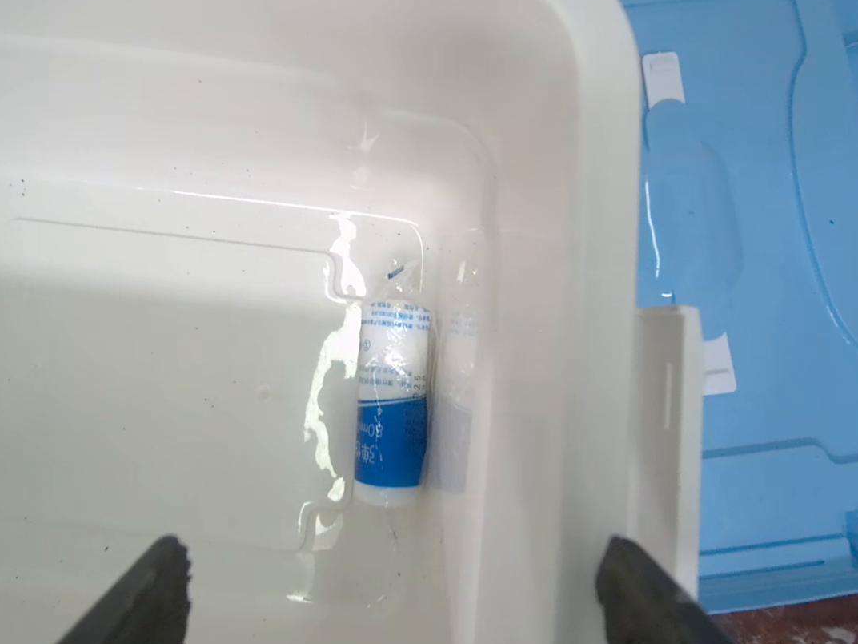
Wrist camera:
In the horizontal range covered by the small white blue-labelled bottle located at (394, 328) and the blue lid, is the small white blue-labelled bottle located at (394, 328) at the left or right end?
(A) right (B) left
=> B
Would a robot that believes the blue lid is further right than the small white blue-labelled bottle located at (394, 328) in this view be mistaken?
(A) yes (B) no
=> B
